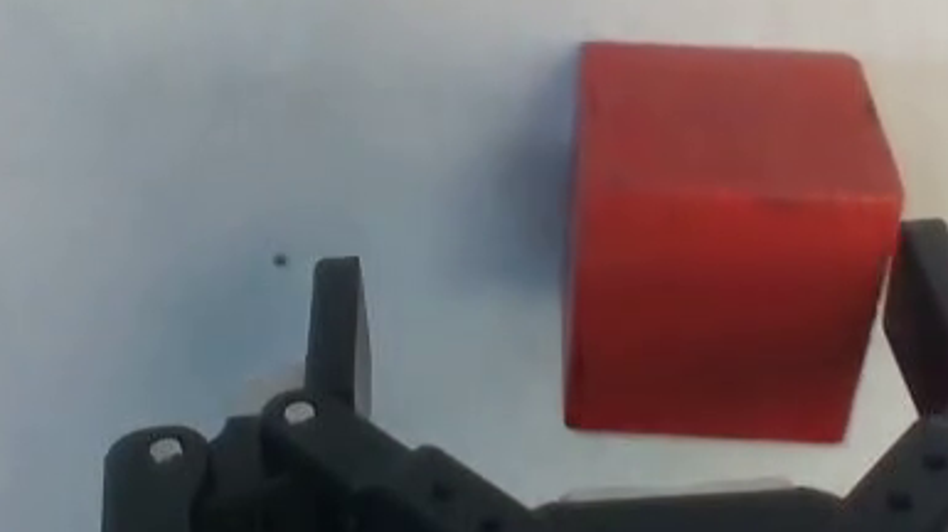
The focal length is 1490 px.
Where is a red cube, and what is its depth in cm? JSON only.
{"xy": [735, 176], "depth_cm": 21.9}
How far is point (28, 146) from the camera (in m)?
0.284
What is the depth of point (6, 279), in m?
0.304
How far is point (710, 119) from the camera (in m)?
0.235
